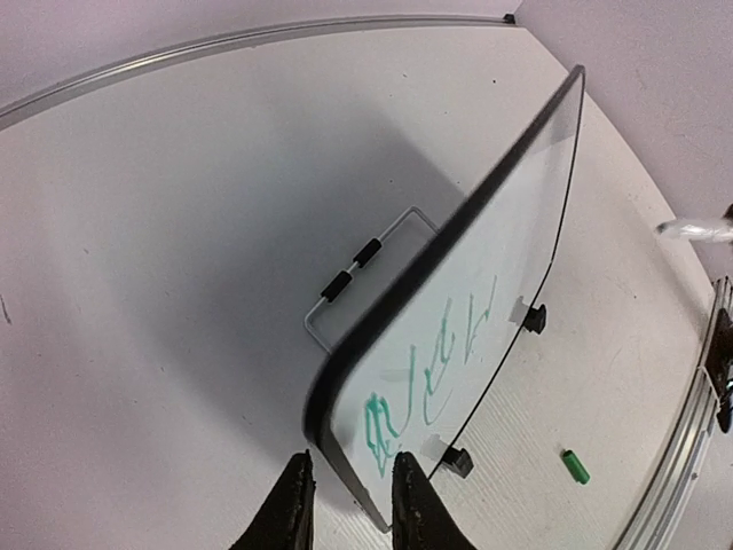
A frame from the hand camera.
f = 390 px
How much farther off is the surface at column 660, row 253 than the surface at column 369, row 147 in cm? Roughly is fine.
About 14 cm.
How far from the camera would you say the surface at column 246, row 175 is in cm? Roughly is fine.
About 32 cm.
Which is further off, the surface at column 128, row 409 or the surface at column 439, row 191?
The surface at column 439, row 191.
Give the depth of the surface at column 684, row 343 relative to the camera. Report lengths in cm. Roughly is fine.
About 46 cm.
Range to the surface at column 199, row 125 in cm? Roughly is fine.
About 33 cm.
